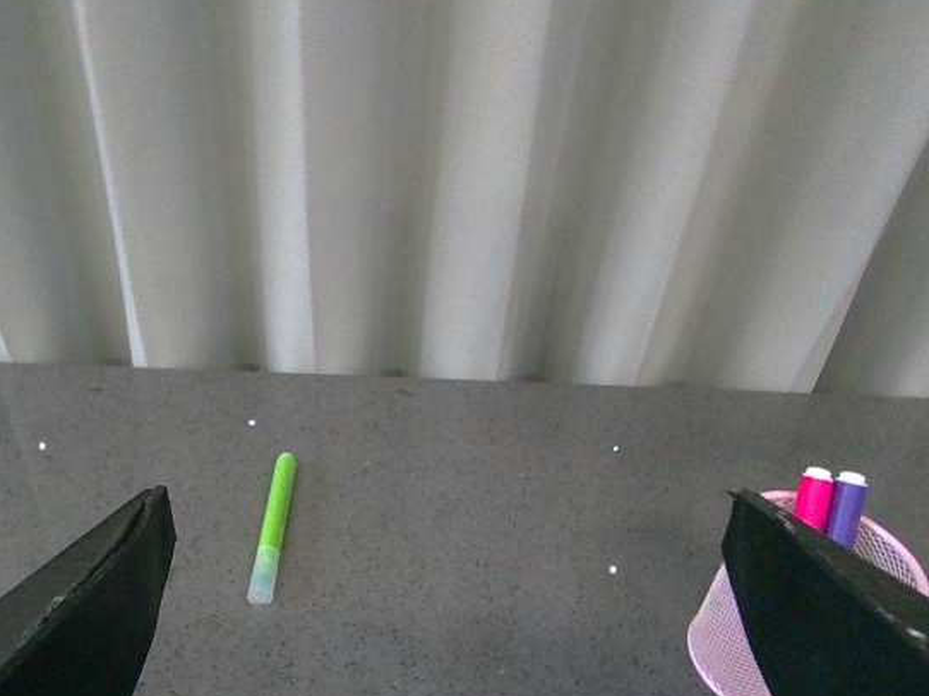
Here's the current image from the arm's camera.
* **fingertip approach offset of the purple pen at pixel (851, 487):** 20 cm
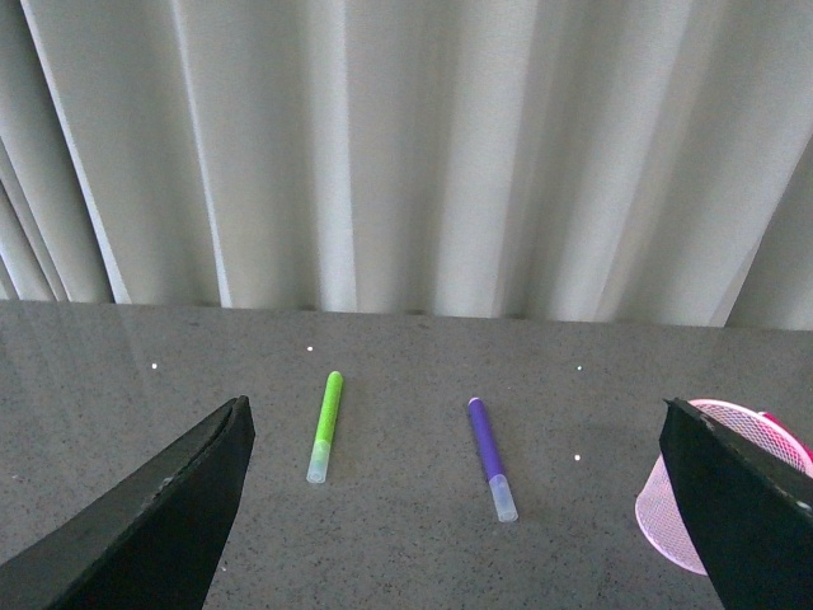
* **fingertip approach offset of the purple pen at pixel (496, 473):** 23 cm
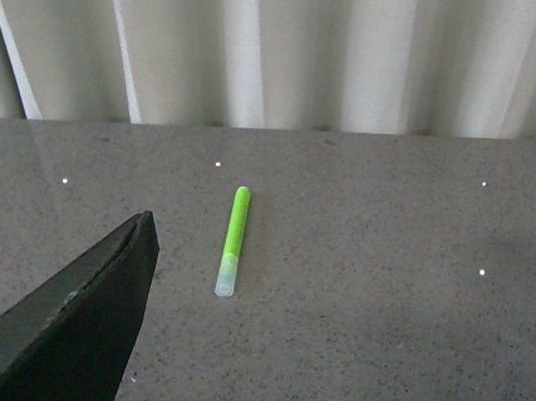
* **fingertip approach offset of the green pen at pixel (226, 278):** 24 cm
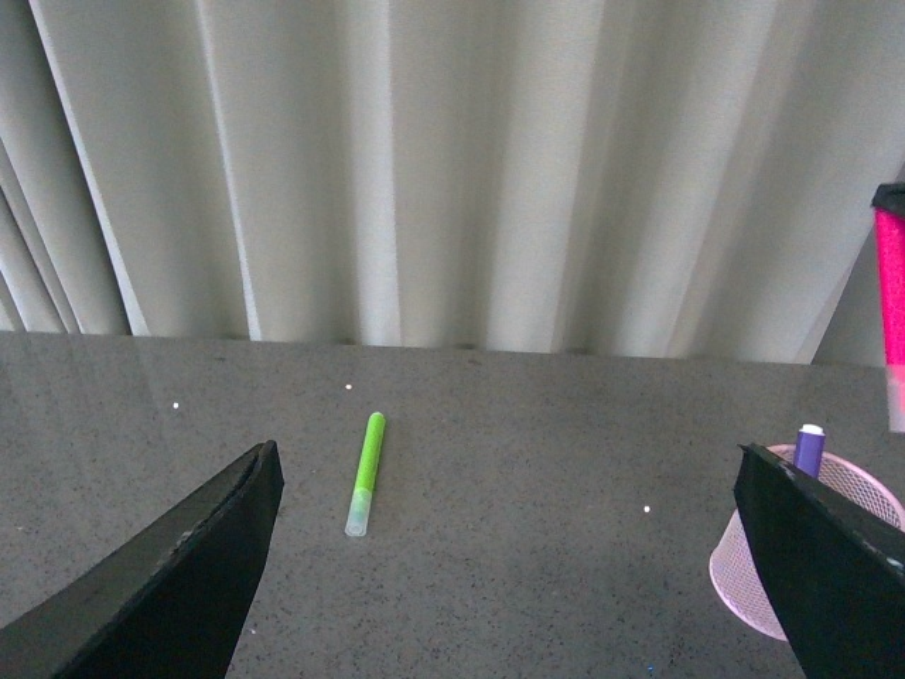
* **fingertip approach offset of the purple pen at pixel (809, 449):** 21 cm
